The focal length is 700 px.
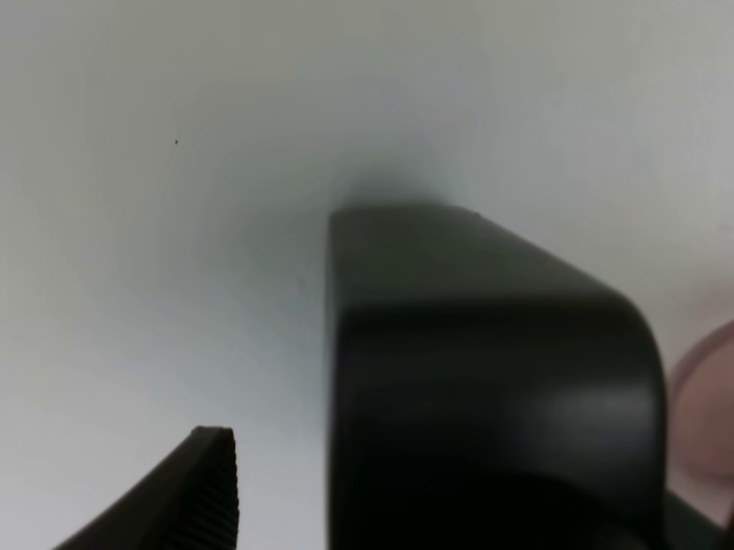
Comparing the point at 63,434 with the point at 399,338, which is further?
the point at 63,434

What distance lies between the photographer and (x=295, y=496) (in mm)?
182

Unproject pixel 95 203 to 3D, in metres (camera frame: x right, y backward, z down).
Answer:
(-0.062, -0.161, -0.016)

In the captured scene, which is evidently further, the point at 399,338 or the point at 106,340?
the point at 106,340

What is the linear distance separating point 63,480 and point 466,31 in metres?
0.146

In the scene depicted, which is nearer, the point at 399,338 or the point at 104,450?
the point at 399,338

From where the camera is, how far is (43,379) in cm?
17.0

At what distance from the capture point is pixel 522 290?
0.087 metres

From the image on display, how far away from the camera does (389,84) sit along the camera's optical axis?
0.524ft

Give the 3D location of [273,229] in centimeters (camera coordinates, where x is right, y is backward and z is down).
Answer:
(-2.2, -16.5, -1.0)

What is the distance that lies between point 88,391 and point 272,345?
4.6 cm

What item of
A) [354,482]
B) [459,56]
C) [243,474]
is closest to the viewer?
[354,482]

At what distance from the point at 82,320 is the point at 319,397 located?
60 mm

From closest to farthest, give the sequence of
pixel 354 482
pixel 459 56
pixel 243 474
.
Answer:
pixel 354 482 < pixel 459 56 < pixel 243 474

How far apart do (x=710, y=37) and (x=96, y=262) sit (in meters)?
0.152

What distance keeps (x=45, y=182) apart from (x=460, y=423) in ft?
0.403

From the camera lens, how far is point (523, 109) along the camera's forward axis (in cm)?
16.3

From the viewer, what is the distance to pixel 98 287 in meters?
0.166

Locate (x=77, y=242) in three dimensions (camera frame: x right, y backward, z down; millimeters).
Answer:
(-67, -163, -7)

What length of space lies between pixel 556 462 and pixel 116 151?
0.401 ft

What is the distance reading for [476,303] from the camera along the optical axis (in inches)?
3.30

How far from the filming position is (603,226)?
17.1 cm

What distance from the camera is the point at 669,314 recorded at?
17.7 cm
